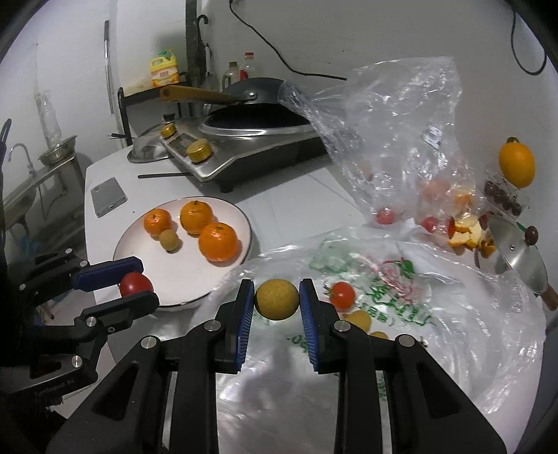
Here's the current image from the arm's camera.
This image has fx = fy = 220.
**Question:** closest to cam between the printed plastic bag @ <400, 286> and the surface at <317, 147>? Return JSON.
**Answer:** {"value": "printed plastic bag @ <400, 286>"}

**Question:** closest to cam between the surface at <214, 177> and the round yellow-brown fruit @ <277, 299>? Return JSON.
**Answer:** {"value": "round yellow-brown fruit @ <277, 299>"}

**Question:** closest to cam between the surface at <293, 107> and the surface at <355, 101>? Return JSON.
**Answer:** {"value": "surface at <355, 101>"}

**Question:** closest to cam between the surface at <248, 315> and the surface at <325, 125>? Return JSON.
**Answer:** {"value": "surface at <248, 315>"}

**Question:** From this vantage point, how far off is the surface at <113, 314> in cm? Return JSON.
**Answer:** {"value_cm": 9.3}

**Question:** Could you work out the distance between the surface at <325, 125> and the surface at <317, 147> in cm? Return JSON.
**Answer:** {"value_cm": 7.4}

